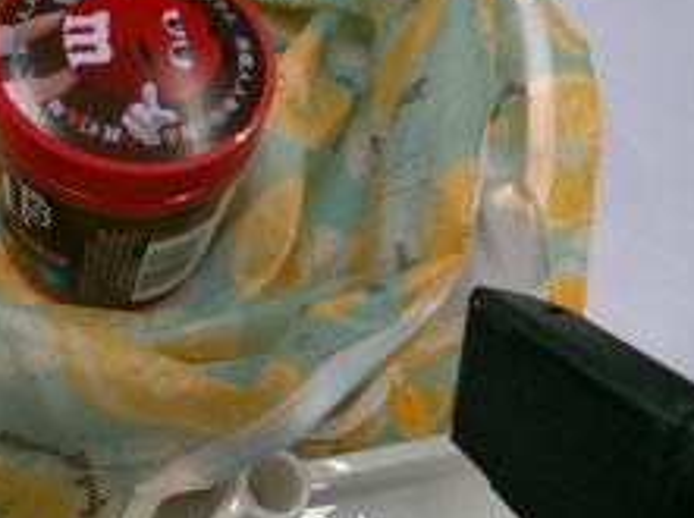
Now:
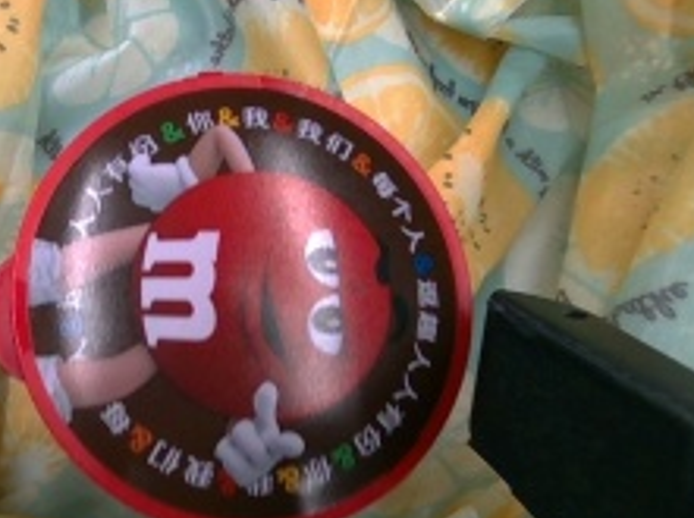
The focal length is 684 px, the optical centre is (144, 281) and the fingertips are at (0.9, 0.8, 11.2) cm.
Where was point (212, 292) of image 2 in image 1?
[108, 39]
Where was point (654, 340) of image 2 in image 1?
[417, 114]
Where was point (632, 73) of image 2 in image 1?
[391, 7]
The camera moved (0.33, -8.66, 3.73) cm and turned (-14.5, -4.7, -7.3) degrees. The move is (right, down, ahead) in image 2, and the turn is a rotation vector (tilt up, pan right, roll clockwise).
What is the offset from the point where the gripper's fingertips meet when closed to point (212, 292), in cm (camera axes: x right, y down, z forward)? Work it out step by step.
Same point in image 1: (108, 39)
Lens distortion: small
Without the rotation = (108, 39) rotated by (14.5, 4.7, 7.3) degrees = (211, -179)
Disparity in y = -179 - 292 = -471 px
Pixels from centre = -179 - 281 = -460 px
Depth = (focal length · move down - pixels from centre · move ahead) / disparity = (684 · (-8.66) - (-460) · 3.73) / (-471) = (-5923.44 - (-1715.8)) / (-471) = -4207.64 / (-471) = 8.9 cm
Right of the camera = (x - centre x) · depth / focal length = (212 - 144) · 8.9 / 684 = 0.9 cm
Down from the camera = (y - centre y) · depth / focal length = (292 - 281) · 8.9 / 684 = 0.1 cm
From the fingertips = (right, down, depth) - fingertips = (0.9, 0.1, 8.9) - (0.9, 0.8, 11.2) = (0.0, -0.7, -2.3) cm
Between the fingers? maybe
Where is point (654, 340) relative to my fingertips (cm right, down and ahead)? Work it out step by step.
Same point in image 1: (417, 114)
Lens distortion: small
Without the rotation = (417, 114) rotated by (14.5, 4.7, 7.3) degrees = (549, -50)
Disparity in y = -50 - 340 = -390 px
Pixels from centre = -50 - 281 = -331 px
Depth = (focal length · move down - pixels from centre · move ahead) / disparity = (684 · (-8.66) - (-331) · 3.73) / (-390) = (-5923.44 - (-1234.63)) / (-390) = -4688.81 / (-390) = 12.0 cm
Right of the camera ≈ 9.1 cm
Down from the camera ≈ 1.1 cm
From the fingertips = (right, down, depth) - fingertips = (9.1, 1.1, 12.0) - (0.9, 0.8, 11.2) = (8.2, 0.3, 0.8) cm
Between the fingers? no
